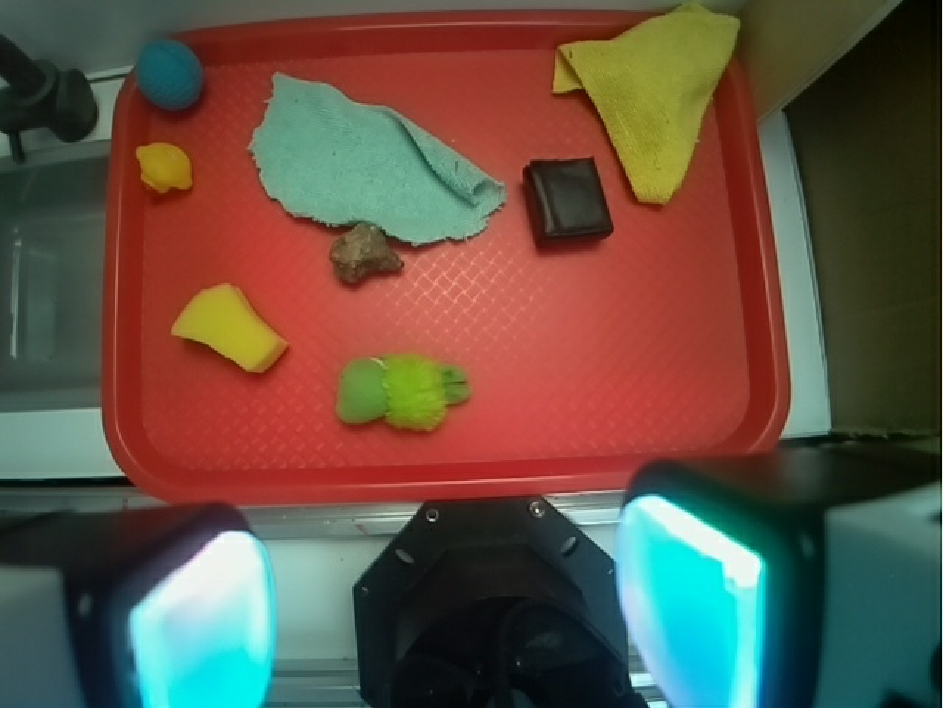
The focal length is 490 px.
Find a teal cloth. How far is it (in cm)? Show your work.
Location: (361, 164)
Opposite edges: (255, 130), (494, 212)
Apparent size = √((494 − 255)² + (212 − 130)²) = 253 px
True size ≈ 16.0 cm
Depth = focal length × true size ÷ apparent size = 490 × 16.0 ÷ 253 = 31.0 cm
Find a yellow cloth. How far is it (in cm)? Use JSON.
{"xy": [656, 89], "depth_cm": 28.6}
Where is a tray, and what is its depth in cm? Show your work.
Location: (678, 370)
Opposite edges: (105, 273), (772, 238)
Apparent size = √((772 − 105)² + (273 − 238)²) = 668 px
True size ≈ 41.1 cm
Depth = focal length × true size ÷ apparent size = 490 × 41.1 ÷ 668 = 30.1 cm
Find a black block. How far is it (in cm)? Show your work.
Location: (570, 199)
Opposite edges: (561, 160), (573, 240)
Apparent size = √((573 − 561)² + (240 − 160)²) = 81 px
True size ≈ 4.8 cm
Depth = focal length × true size ÷ apparent size = 490 × 4.8 ÷ 81 = 29.0 cm
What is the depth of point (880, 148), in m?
0.249
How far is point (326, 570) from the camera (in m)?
0.283
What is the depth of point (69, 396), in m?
0.292
